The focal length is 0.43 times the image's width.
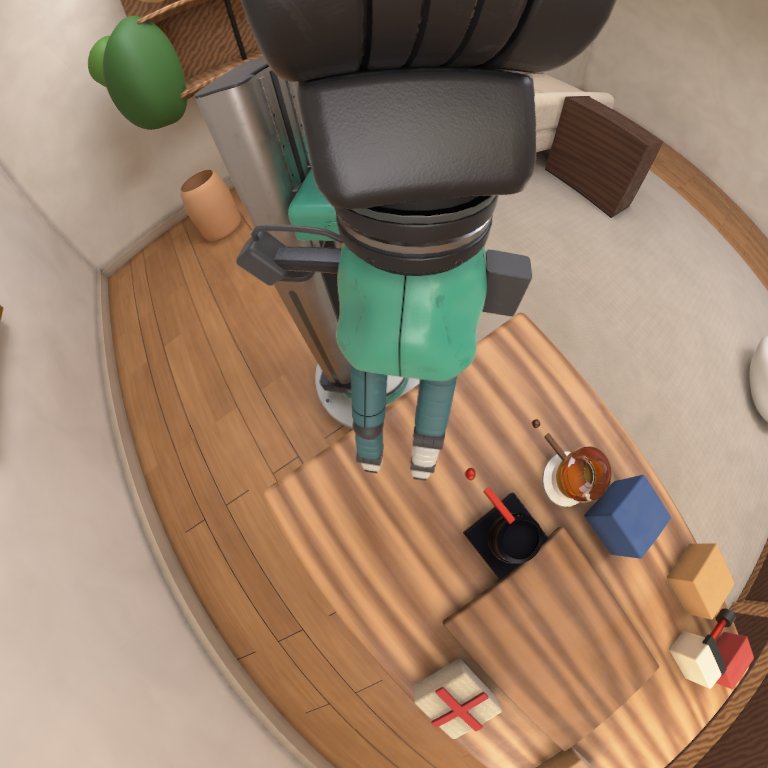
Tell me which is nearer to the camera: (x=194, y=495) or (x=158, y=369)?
(x=194, y=495)

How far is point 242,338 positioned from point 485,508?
1.390m

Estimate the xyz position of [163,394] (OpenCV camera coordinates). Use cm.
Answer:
(-112.1, 5.3, 141.4)

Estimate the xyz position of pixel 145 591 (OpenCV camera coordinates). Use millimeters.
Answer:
(-909, 791, 843)

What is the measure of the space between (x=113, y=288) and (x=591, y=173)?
3.443m

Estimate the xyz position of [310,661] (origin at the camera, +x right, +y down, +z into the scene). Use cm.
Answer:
(-28.9, 109.0, 94.7)

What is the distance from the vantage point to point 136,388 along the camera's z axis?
144.1 cm

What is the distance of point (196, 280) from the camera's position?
1.678 metres

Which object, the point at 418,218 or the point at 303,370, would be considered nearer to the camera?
the point at 418,218

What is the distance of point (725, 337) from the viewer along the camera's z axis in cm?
129.3

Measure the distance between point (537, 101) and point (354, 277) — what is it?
2.185 metres

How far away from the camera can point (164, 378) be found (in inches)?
56.98

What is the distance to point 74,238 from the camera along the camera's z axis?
1423 mm

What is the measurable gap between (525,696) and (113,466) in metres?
1.682

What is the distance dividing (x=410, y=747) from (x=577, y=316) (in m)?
2.116

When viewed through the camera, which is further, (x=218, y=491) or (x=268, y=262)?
(x=218, y=491)

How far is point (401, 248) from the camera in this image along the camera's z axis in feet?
0.319

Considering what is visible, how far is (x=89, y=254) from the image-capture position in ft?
5.262

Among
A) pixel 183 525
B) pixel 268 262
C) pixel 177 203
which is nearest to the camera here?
pixel 268 262

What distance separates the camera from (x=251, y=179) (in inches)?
16.63

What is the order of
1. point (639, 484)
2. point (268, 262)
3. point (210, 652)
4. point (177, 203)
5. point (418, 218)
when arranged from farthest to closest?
point (177, 203)
point (210, 652)
point (639, 484)
point (268, 262)
point (418, 218)

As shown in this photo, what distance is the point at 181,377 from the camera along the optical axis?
144.0 centimetres

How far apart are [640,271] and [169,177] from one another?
10.388ft
